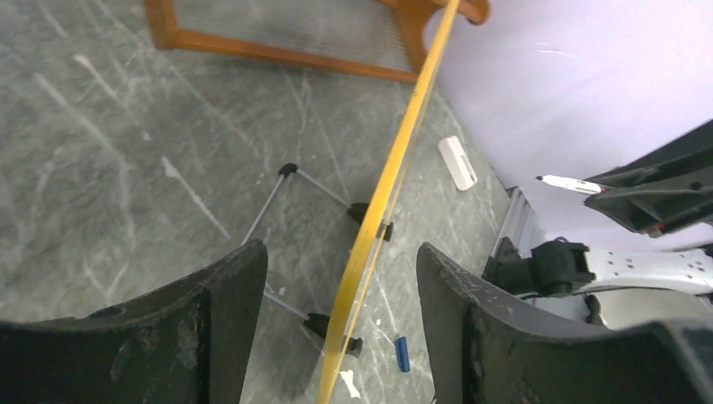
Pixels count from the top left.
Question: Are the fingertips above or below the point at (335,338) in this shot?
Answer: above

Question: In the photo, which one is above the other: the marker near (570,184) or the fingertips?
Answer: the marker near (570,184)

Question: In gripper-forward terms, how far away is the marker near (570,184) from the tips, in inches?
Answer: 4.7

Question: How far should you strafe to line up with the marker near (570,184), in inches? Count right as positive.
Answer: 7.1

